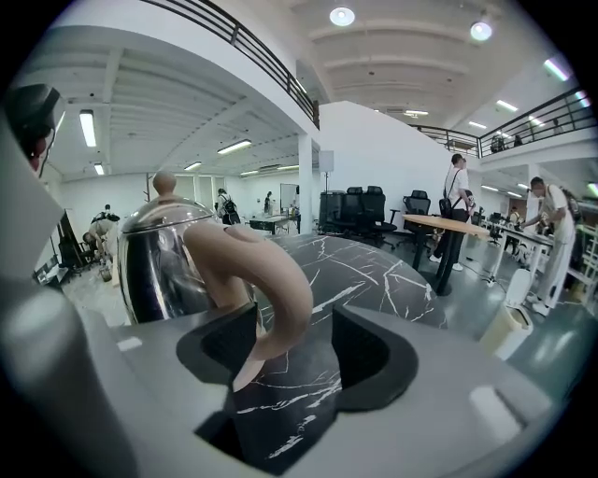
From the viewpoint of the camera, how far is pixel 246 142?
9.781ft

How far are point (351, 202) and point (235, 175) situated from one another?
507.9 cm

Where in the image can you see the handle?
(276,280)

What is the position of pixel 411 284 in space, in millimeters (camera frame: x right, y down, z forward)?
(287, 120, 286)

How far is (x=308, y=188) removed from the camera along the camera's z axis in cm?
311.9

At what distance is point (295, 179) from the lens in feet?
18.843

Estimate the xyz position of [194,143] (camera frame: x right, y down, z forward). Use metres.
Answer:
(-2.841, -2.607, 3.008)

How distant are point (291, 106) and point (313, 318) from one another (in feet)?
10.606

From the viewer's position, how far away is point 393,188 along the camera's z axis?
9.988 ft

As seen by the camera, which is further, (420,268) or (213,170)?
(213,170)

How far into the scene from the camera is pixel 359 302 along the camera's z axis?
254 millimetres

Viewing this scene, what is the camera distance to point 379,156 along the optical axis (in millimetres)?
3025

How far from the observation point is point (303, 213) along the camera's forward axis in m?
3.255

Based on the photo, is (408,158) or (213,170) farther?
(213,170)

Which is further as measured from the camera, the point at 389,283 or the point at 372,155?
the point at 372,155

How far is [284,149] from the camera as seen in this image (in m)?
4.434

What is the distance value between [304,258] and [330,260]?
0.088 m

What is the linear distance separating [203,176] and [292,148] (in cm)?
388.0
